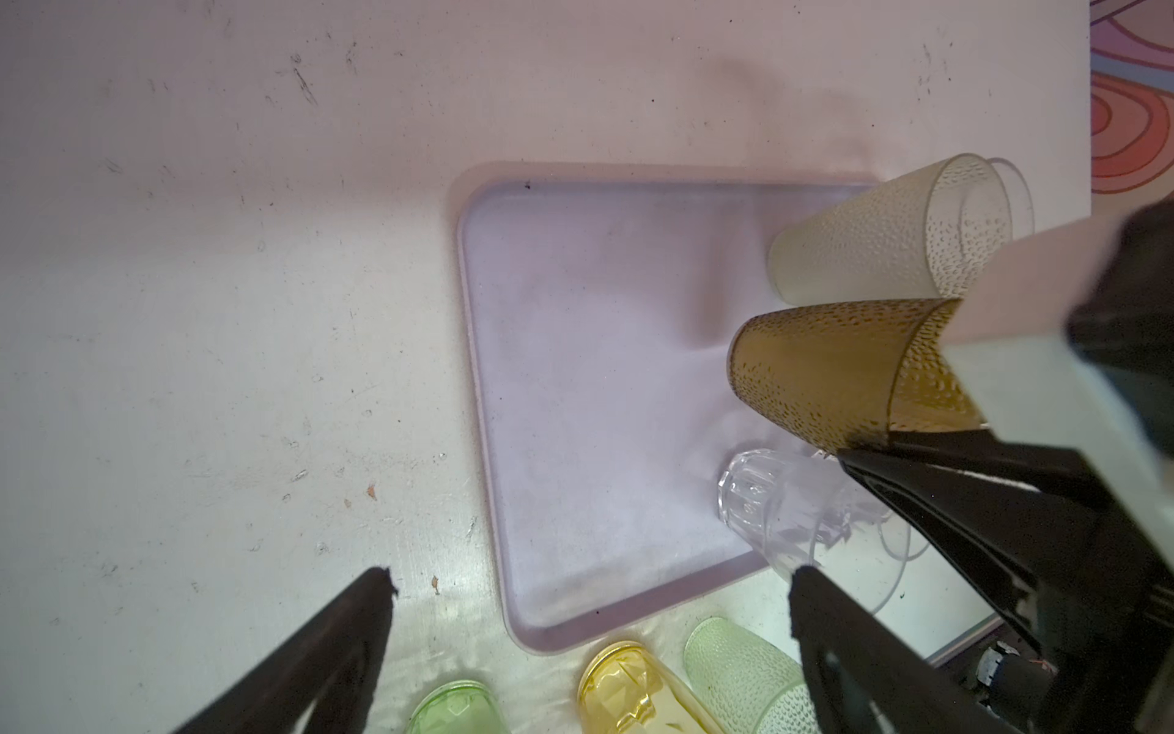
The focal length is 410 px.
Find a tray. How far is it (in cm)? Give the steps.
Position in the image: (617, 281)
Opposite edges: (657, 611), (662, 183)
Apparent span = √((662 − 657)² + (611 − 183)²) = 428 px
True span ≈ 27.5 cm
Distance from the camera = focal length × true span / apparent span = 410 × 27.5 / 428 = 26.3 cm
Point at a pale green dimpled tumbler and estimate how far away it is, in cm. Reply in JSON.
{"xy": [748, 684], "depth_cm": 26.2}
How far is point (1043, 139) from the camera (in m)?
0.452
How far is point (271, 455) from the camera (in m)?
0.205
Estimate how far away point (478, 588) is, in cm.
24.5
